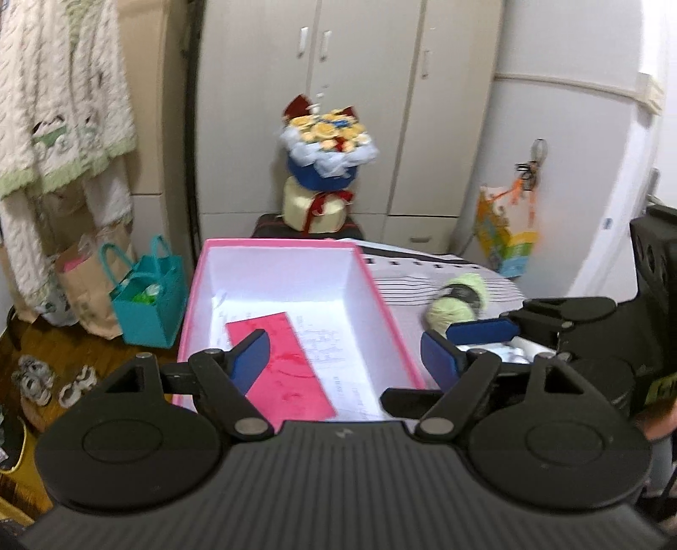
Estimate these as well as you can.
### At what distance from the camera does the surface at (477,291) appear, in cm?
Along the camera's viewing axis, the surface at (477,291) is 45.2 cm out.

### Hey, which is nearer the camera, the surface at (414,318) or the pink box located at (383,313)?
For the surface at (414,318) versus the pink box located at (383,313), closer to the camera is the pink box located at (383,313).

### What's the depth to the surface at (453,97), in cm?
The surface at (453,97) has a depth from the camera of 101.0 cm.

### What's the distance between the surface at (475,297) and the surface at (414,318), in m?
The surface at (475,297) and the surface at (414,318) sit about 0.105 m from each other.

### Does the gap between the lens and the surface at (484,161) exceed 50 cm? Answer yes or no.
yes

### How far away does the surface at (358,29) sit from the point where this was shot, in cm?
From where the picture was taken, the surface at (358,29) is about 81.5 cm away.

